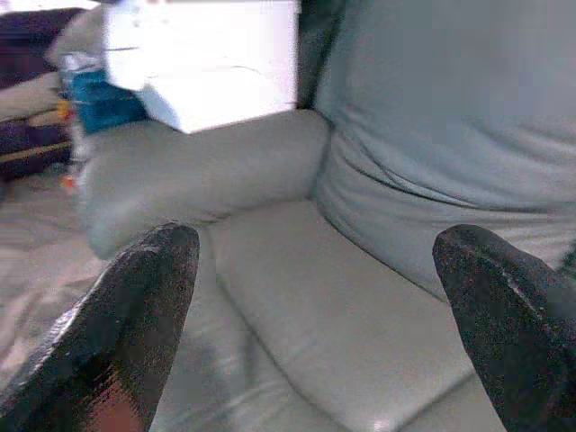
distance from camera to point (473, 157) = 57 cm
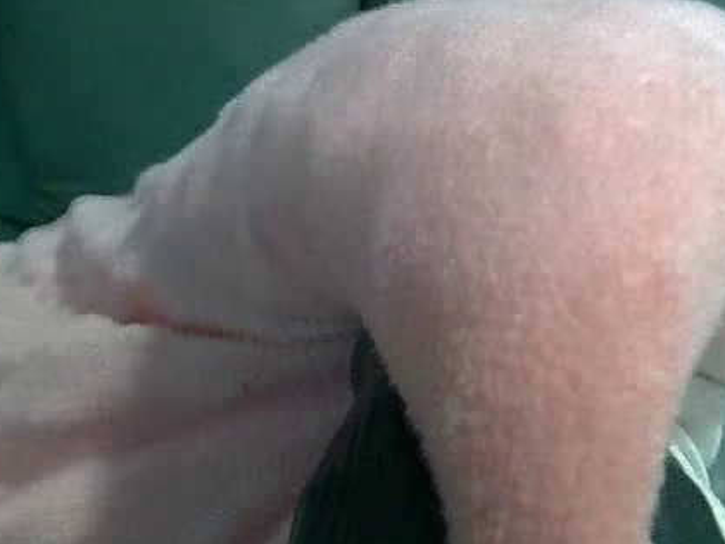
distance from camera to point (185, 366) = 12 cm
